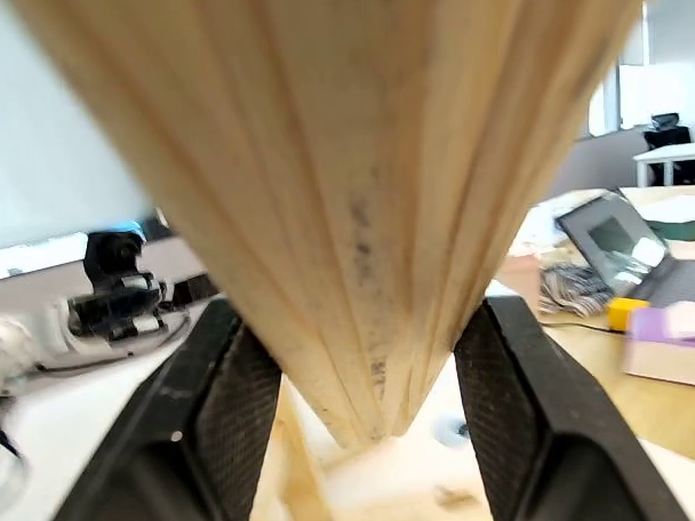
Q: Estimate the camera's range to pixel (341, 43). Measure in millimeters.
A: ~38 mm
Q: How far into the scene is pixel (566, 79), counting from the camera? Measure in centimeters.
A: ~4.1 cm
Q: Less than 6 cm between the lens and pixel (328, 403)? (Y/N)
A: N
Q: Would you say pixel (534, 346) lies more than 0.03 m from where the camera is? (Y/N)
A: Y
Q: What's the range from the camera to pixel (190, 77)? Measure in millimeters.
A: ~40 mm
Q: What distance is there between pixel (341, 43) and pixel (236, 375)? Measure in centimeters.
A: ~5.3 cm
